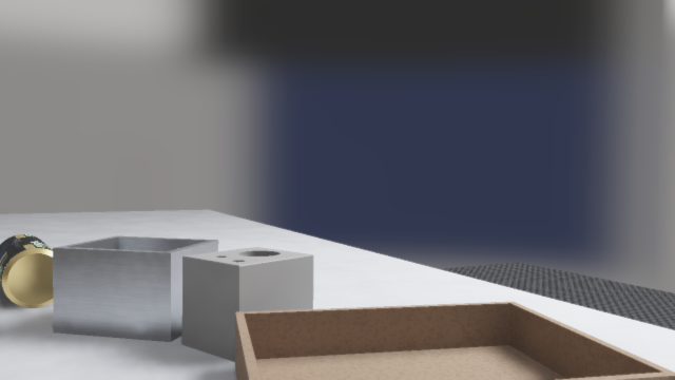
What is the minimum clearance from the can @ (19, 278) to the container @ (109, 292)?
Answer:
~4.9 cm
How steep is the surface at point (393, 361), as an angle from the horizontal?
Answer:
~0°
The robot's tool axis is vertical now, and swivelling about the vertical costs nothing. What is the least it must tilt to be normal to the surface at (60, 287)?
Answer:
~90°
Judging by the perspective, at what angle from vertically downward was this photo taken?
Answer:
~88°
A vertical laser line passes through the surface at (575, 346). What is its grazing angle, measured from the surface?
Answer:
~0°
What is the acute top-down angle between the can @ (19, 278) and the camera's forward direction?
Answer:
~32°
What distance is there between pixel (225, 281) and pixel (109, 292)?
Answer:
~10.7 cm
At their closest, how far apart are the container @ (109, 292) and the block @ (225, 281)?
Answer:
~1.2 cm
